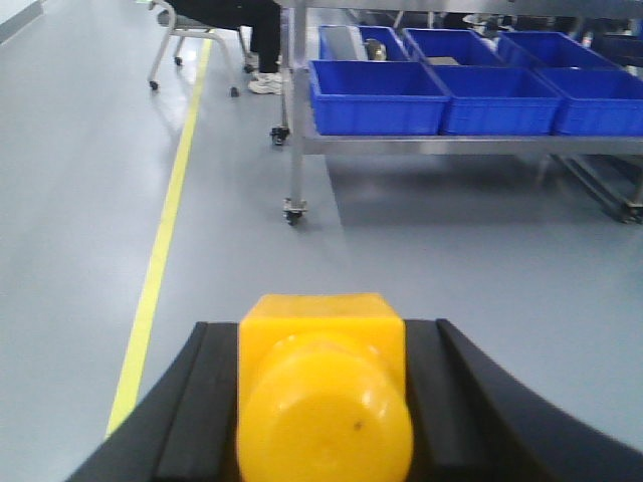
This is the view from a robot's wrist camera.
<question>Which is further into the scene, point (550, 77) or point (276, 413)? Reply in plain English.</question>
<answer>That's point (550, 77).</answer>
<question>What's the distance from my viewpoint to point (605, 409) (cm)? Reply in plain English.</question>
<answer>Roughly 138 cm.</answer>
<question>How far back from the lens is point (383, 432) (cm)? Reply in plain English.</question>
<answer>Somewhere near 8 cm.</answer>
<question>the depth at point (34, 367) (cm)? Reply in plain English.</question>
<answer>Somewhere near 138 cm.</answer>
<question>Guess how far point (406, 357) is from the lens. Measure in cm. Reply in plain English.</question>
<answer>15 cm from the camera.</answer>
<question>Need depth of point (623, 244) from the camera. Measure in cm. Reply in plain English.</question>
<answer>It's 205 cm away.</answer>
